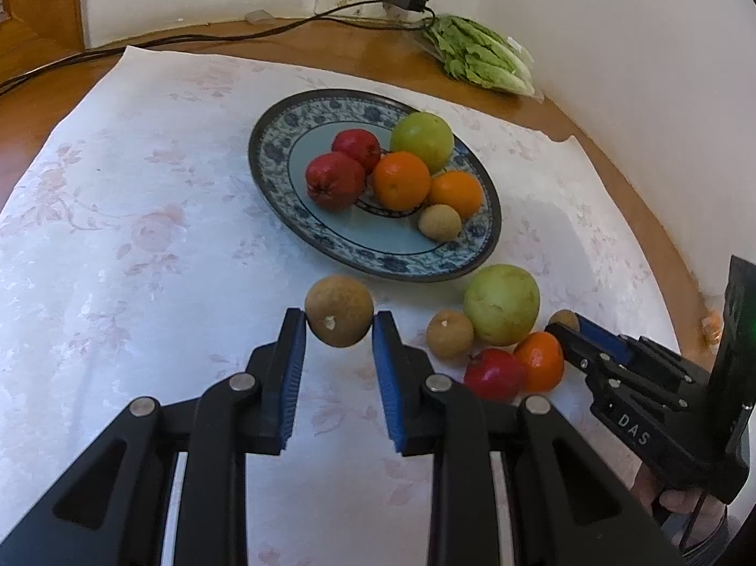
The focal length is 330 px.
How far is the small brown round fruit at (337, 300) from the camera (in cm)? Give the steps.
Physical size ≈ 2.7 cm
Endpoints: (331, 275), (349, 346)
Size in pixels = √((349 - 331)² + (346 - 275)²) = 73 px
Depth = focal length · physical size / size in pixels = 330 · 2.7 / 73 = 12.2 cm
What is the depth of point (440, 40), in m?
0.398
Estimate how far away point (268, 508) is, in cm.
9.9
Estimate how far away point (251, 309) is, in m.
0.150
